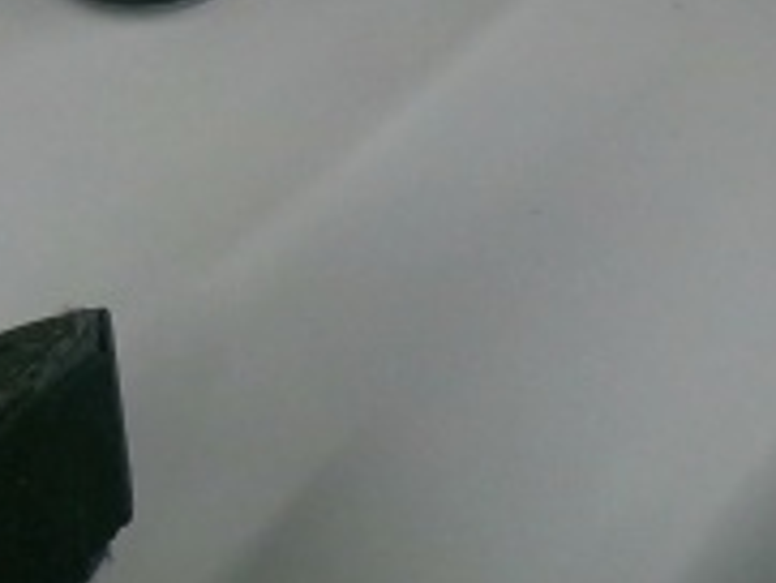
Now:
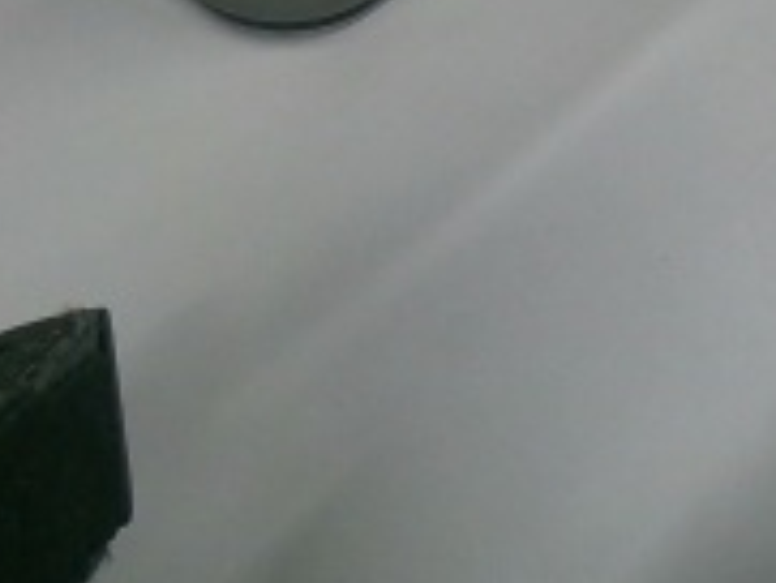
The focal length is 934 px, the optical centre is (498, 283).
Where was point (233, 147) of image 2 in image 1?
[90, 123]
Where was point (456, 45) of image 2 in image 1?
[321, 9]
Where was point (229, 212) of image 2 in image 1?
[85, 187]
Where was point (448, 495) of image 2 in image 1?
[305, 457]
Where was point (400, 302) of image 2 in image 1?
[260, 267]
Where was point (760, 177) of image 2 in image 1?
[629, 124]
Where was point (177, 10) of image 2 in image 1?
out of view
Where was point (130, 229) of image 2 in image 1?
out of view
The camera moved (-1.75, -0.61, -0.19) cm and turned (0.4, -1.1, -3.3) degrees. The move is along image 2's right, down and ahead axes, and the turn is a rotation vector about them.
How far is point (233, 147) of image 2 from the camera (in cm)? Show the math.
Same point in image 1: (90, 123)
Lens distortion: small
Without the rotation = (90, 123) rotated by (-0.4, 1.1, 3.3) degrees = (121, 108)
Disparity in x = 121 - 233 = -112 px
Pixels from centre = 121 - 498 = -377 px
Depth = (focal length * move right - pixels from centre * move ahead) / disparity = (934 * (-1.75) - (-377) * (-0.19)) / (-112) = (-1634.5 - 71.63) / (-112) = -1706.13 / (-112) = 15.2 cm
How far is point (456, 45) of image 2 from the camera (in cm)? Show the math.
Same point in image 1: (321, 9)
Lens distortion: small
Without the rotation = (321, 9) rotated by (-0.4, 1.1, 3.3) degrees = (356, 8)
Disparity in x = 356 - 456 = -100 px
Pixels from centre = 356 - 498 = -142 px
Depth = (focal length * move right - pixels from centre * move ahead) / disparity = (934 * (-1.75) - (-142) * (-0.19)) / (-100) = (-1634.5 - 26.98) / (-100) = -1661.48 / (-100) = 16.6 cm
